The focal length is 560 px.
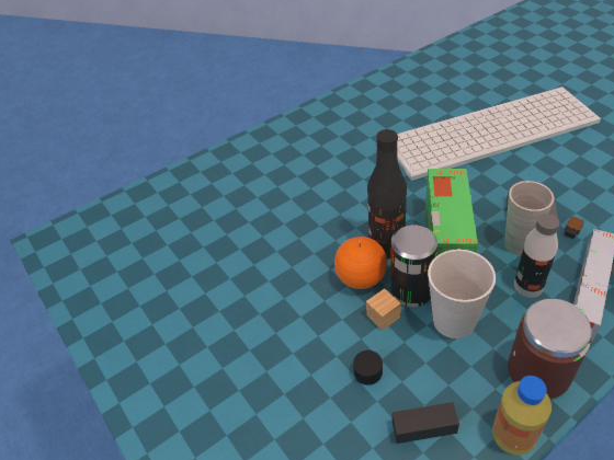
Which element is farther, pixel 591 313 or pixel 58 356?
pixel 58 356

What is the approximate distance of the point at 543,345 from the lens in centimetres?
65.0

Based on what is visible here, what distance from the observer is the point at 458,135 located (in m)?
1.10

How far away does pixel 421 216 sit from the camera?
982 mm

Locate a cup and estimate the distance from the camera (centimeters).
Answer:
(461, 284), 81.5 centimeters

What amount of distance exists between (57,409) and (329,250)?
1.32 meters

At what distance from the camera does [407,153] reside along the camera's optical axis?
1.08m

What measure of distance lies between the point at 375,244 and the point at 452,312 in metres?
0.17

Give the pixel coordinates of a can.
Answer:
(412, 264)

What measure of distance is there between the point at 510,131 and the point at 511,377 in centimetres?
54.7

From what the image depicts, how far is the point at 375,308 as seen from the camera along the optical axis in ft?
2.67

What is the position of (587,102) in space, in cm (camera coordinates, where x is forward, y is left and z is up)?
(116.4, -60.9, 27.8)

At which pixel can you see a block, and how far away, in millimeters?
(424, 423), 695 millimeters

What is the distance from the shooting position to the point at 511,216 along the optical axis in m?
0.85

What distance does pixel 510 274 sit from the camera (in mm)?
873

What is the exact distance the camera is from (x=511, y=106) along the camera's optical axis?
115.0 centimetres

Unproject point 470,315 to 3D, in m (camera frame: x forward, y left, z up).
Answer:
(0.750, -0.226, -0.118)

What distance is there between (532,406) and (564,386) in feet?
0.38
